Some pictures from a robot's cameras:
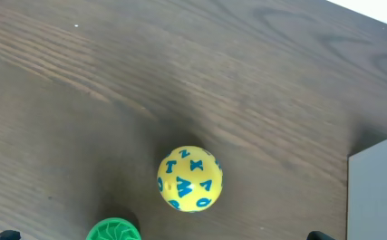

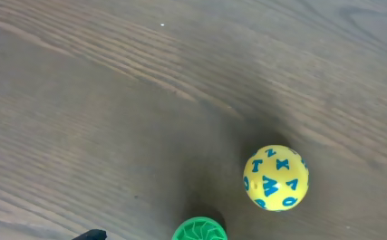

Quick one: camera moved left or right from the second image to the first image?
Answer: Right
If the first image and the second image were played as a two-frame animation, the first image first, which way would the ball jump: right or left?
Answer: Right
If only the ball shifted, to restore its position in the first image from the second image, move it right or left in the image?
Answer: Left
